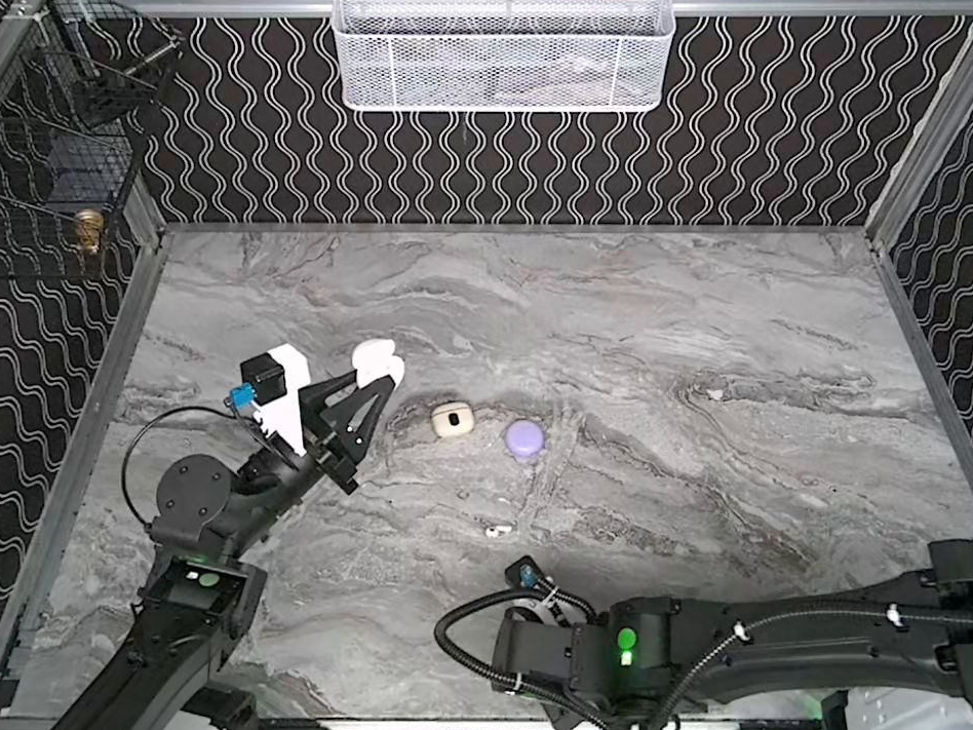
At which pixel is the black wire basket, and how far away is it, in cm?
(34, 170), 95.5 cm
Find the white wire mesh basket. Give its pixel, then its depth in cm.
(431, 46), 103.8 cm
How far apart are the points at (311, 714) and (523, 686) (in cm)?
30.9
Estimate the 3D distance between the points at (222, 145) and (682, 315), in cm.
73.0
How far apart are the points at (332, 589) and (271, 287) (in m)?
0.47
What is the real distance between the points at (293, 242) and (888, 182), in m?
0.94
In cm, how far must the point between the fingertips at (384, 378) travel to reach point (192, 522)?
21.8
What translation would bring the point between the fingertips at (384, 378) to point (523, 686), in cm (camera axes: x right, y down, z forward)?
12.4, 23.2, -11.9
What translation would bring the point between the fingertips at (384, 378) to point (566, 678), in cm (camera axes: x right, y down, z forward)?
15.6, 22.1, -12.9
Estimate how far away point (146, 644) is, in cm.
56.2
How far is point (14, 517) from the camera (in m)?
0.93
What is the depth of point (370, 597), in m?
0.87
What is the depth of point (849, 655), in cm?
47.2
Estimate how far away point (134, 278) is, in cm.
122.8
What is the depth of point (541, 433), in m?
0.99
